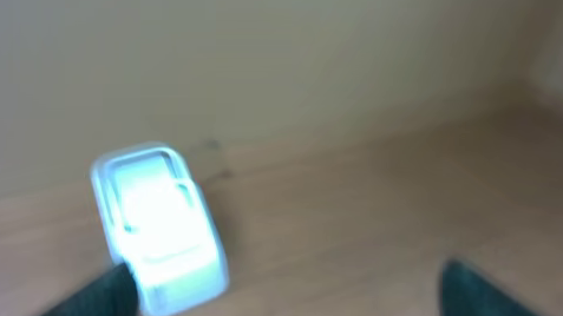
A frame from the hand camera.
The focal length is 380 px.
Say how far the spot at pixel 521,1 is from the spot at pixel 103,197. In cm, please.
Best guess: 70.5 centimetres.
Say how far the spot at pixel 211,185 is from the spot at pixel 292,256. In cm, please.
Best guess: 15.3 centimetres.
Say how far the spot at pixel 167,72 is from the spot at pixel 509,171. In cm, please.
Best guess: 49.2 centimetres.
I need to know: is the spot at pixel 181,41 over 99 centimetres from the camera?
no
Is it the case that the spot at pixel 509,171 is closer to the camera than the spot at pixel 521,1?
yes
